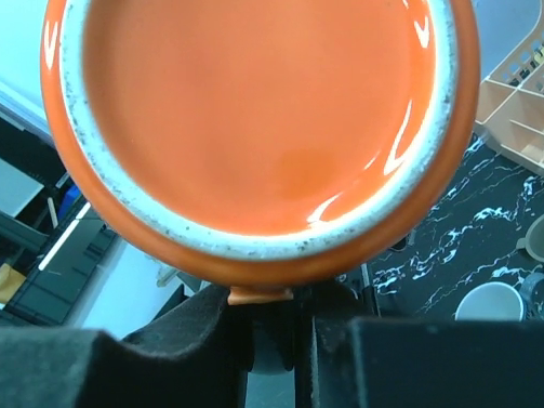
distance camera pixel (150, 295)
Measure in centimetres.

218.0cm

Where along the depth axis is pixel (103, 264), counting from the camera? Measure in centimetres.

273.9cm

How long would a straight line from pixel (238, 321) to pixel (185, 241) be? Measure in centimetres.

2.0cm

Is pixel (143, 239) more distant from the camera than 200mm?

No

